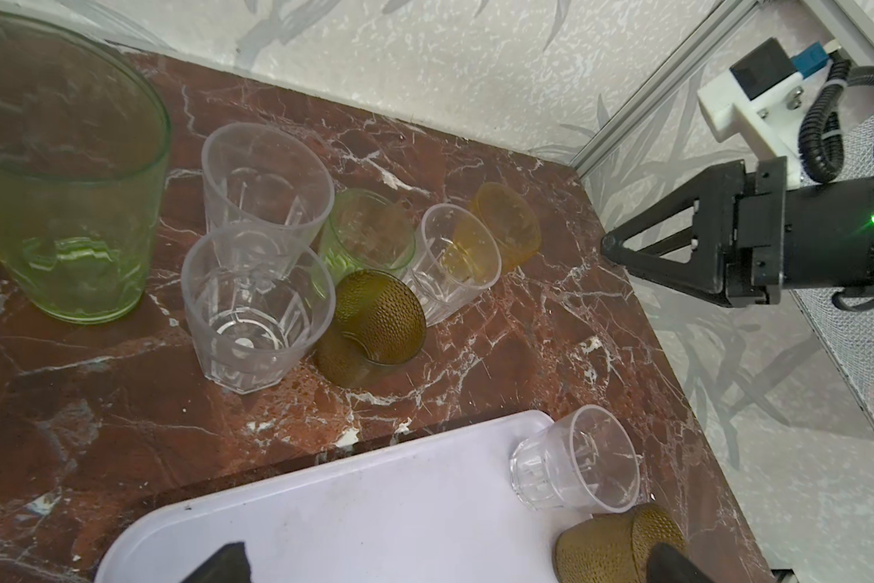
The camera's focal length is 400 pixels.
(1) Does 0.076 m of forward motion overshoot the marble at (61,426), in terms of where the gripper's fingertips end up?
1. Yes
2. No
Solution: 2
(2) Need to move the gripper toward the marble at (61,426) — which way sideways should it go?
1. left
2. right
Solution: 1
